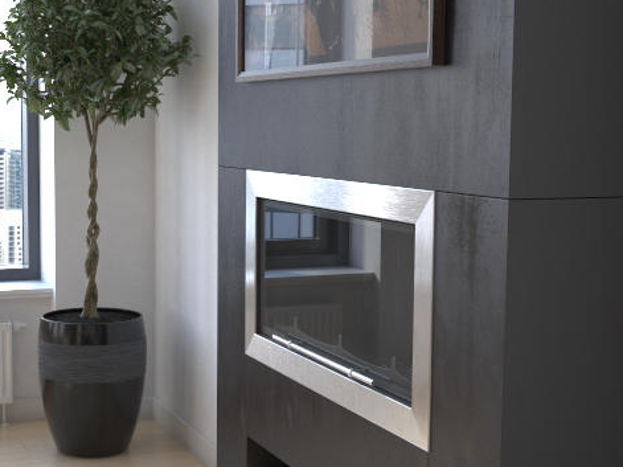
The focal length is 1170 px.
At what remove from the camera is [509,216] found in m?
2.05

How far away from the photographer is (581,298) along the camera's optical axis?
2.13m

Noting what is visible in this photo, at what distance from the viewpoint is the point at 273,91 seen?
9.86 ft

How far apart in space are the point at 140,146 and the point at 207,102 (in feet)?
2.41

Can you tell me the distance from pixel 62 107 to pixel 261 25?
161 cm

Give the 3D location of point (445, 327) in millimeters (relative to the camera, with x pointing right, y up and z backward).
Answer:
(250, -178, -2252)

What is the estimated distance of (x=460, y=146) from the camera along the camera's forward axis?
2.18 m

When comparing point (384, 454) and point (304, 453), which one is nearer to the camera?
point (384, 454)

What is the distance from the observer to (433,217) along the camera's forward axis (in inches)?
89.5

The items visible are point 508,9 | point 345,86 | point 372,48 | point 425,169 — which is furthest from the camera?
point 345,86

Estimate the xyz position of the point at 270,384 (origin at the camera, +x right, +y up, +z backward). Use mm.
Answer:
(-108, -395, -3078)

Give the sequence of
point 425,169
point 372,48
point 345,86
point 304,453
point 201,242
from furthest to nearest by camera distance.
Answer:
point 201,242 → point 304,453 → point 345,86 → point 372,48 → point 425,169

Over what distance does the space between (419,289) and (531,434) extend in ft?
1.22

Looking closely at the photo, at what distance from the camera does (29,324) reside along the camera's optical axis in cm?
513

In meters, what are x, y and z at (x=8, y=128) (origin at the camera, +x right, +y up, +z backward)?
(-1.40, 0.48, -5.32)

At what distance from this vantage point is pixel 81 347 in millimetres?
4458

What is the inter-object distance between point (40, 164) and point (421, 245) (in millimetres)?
3282

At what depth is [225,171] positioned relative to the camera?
3.35 metres

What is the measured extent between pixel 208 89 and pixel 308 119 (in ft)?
5.61

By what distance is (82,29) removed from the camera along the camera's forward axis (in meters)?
4.22

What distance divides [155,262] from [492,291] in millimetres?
3236

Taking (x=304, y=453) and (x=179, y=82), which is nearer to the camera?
(x=304, y=453)

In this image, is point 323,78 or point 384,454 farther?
point 323,78
